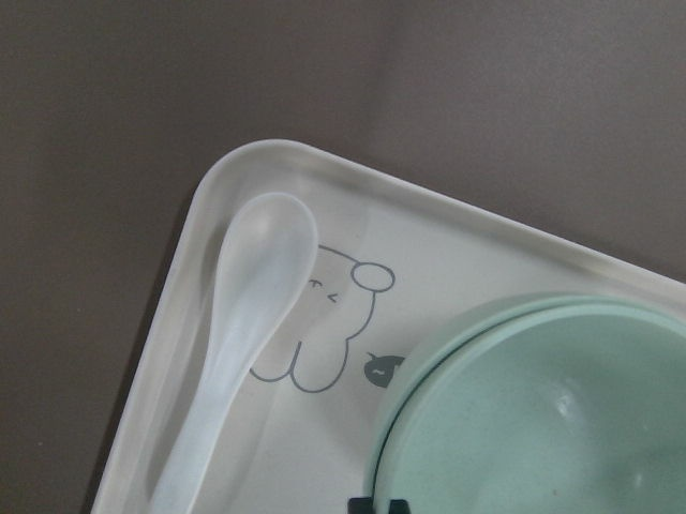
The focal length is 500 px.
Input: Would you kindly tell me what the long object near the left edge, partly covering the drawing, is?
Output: It is a white spoon.
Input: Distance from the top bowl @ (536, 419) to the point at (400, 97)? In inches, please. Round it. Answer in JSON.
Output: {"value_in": 6}
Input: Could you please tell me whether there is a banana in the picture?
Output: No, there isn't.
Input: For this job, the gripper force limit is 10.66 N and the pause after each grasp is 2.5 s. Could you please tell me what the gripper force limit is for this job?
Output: The gripper force limit is 10.66 N.
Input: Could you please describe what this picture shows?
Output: A pale tray with a cartoon drawing sits on a dark brownish surface, holding a white spoon on the left and stacked light green bowls on the right.
